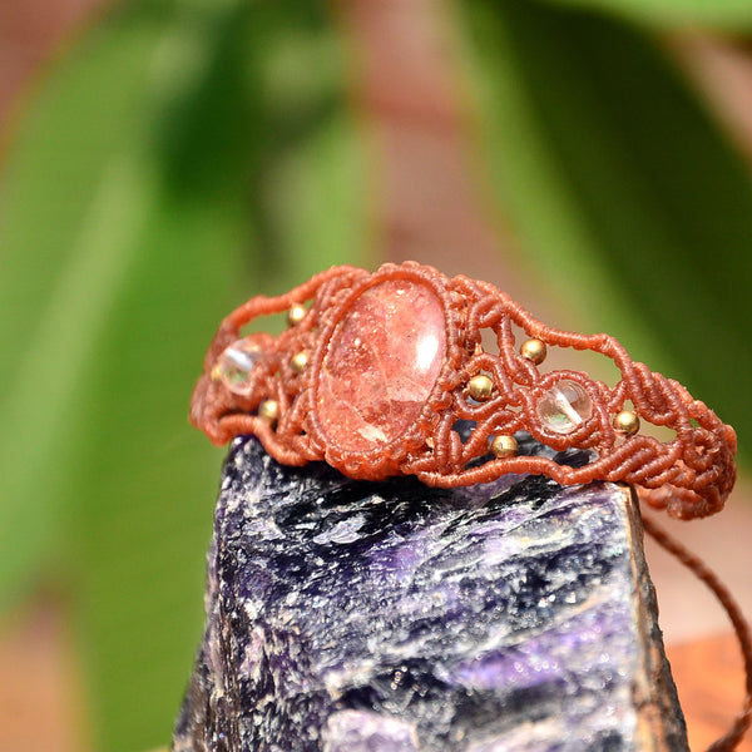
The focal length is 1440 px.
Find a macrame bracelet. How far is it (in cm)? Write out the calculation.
Pixel: (443, 375)
Edges: (209, 349), (732, 443)
Apparent size = sqrt((732 - 209)^2 + (443 - 349)^2) = 531 px
Actual size ≈ 6.0 cm
Depth = focal length * actual size / apparent size = 1440 * 6.0 / 531 = 16.3 cm
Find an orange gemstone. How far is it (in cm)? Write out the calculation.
Pixel: (381, 365)
Edges: (342, 449), (419, 282)
Apparent size = sqrt((419 - 342)^2 + (449 - 282)^2) = 184 px
Actual size ≈ 2.1 cm
Depth = focal length * actual size / apparent size = 1440 * 2.1 / 184 = 16.4 cm
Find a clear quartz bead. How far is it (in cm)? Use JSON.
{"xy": [564, 406], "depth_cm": 15.6}
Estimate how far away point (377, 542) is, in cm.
15.8
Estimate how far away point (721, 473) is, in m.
0.161
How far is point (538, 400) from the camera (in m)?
0.156
